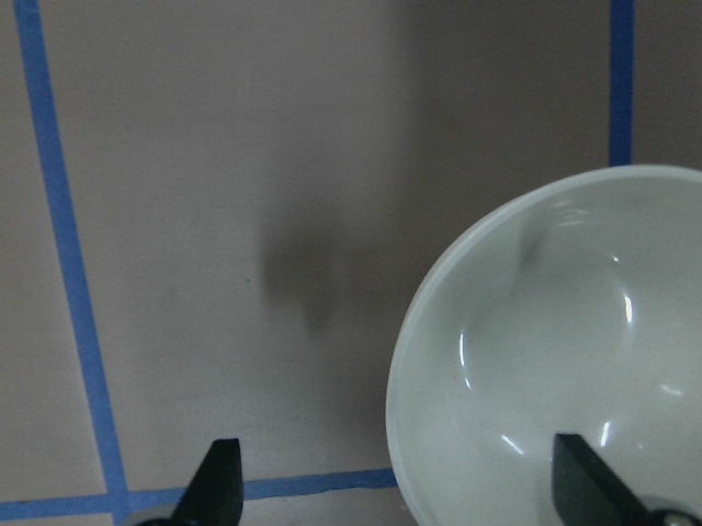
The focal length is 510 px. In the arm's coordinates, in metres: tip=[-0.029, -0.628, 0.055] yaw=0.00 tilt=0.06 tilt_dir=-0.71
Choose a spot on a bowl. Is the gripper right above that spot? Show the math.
Bowl: pixel (554, 322)
Going straight down, the gripper lands at: (375, 369)
Error right in the image: about 0.080 m
Error up in the image: about 0.020 m
Image right, in the arm's axes = (cos(yaw), sin(yaw)) = (cos(0.00), sin(0.00)) = (1.000, 0.000)
Image up, in the arm's axes = (-sin(yaw), cos(yaw)) = (0.000, 1.000)
Move = error right * image right + error up * image up = 0.080 * (1.000, 0.000) + 0.020 * (0.000, 1.000) = (0.080, 0.020) m
Target = tip + move = (-0.029, -0.628) + (0.080, 0.020) = (0.051, -0.608) m
Length of the move = sqrt(0.080^2 + 0.020^2) = 0.082 m
Lined up (within 0.02 m)? 0.082 >= 0.02, so no
